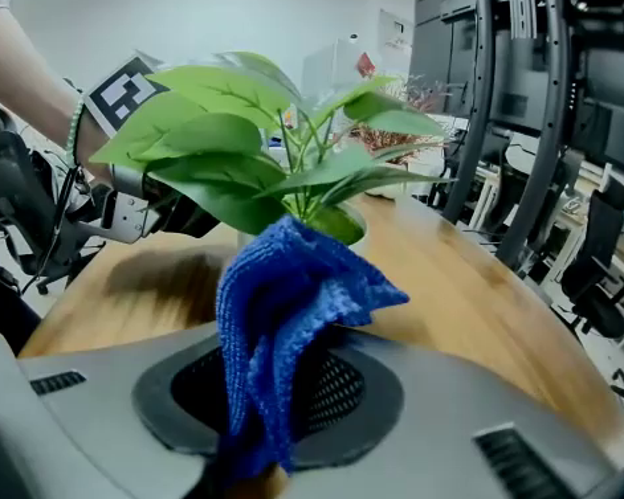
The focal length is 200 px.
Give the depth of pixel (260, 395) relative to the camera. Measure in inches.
2.9
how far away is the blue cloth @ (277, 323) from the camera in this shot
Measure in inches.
3.3
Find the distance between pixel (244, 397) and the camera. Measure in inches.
2.8
